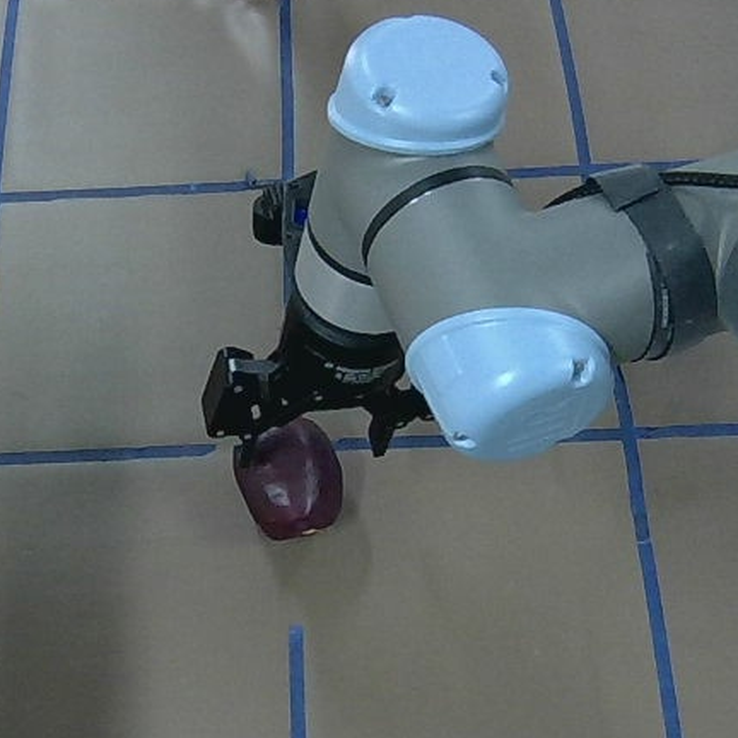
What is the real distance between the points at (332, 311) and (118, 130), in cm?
47.0
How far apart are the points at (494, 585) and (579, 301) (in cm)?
37.5
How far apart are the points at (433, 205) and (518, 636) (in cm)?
39.9
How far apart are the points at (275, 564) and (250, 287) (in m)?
0.233
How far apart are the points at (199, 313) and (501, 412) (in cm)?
48.9
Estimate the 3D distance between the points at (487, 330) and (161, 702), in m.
0.425
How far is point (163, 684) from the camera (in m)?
0.818
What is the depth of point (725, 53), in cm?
100.8
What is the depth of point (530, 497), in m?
0.861
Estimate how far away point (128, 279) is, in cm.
95.2
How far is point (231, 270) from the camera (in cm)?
94.8
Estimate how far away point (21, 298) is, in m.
0.951
